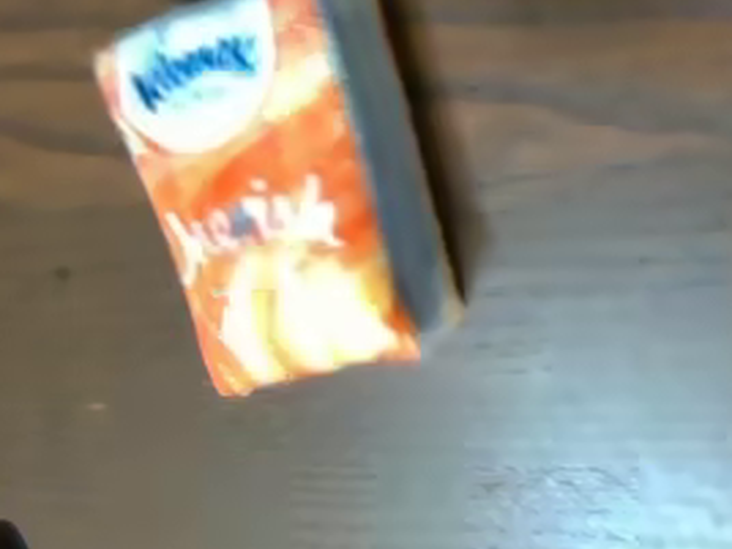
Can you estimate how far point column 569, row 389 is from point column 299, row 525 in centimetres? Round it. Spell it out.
Eight centimetres
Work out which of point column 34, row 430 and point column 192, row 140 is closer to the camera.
Point column 192, row 140
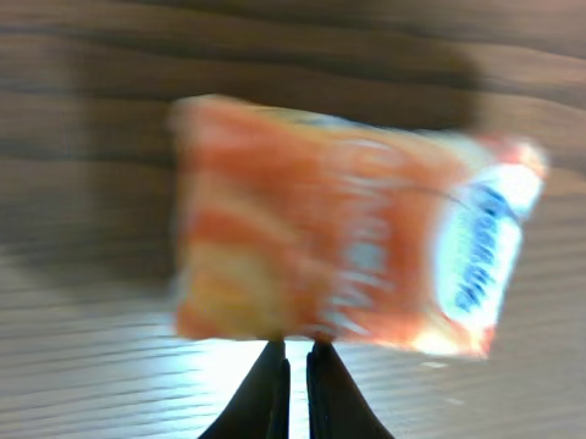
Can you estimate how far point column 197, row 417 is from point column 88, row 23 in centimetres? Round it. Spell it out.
Eleven centimetres
